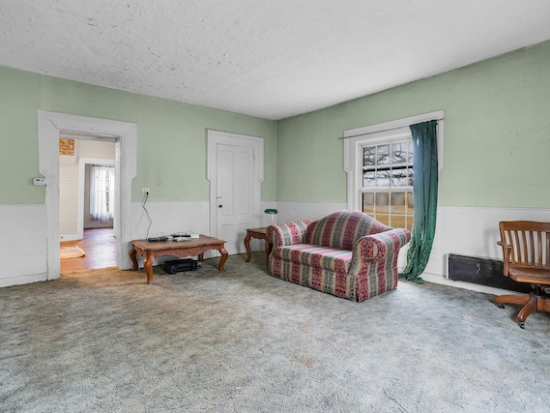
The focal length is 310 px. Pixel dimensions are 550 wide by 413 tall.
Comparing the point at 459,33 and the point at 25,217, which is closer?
the point at 459,33

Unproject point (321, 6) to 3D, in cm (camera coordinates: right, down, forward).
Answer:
(36, -157, 246)

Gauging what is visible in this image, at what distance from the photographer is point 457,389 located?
1734 millimetres

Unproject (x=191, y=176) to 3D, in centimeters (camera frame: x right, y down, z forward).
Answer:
(-137, -49, 510)

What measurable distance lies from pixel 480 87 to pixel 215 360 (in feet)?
12.6

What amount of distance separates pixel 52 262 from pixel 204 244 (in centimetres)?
190

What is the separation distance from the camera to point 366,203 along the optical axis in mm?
4760

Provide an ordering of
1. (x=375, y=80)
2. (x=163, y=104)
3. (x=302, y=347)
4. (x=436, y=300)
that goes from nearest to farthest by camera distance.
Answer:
(x=302, y=347), (x=436, y=300), (x=375, y=80), (x=163, y=104)

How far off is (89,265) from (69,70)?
2731mm

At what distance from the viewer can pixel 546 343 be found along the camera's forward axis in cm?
228

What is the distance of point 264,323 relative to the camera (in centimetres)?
261

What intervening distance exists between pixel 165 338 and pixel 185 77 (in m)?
3.10

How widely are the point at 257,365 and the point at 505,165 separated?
322 centimetres

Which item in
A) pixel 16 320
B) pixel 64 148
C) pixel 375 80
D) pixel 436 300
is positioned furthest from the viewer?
pixel 64 148

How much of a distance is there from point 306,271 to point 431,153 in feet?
6.81

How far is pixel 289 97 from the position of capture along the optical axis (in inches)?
185

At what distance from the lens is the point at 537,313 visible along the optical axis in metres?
2.82

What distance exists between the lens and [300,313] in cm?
284

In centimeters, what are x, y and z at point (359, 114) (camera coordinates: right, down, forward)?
(126, -138, 471)

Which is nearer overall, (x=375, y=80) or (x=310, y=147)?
(x=375, y=80)

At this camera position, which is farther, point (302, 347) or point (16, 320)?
point (16, 320)

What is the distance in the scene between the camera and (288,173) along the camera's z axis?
5925mm

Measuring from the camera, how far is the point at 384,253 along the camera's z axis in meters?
3.15
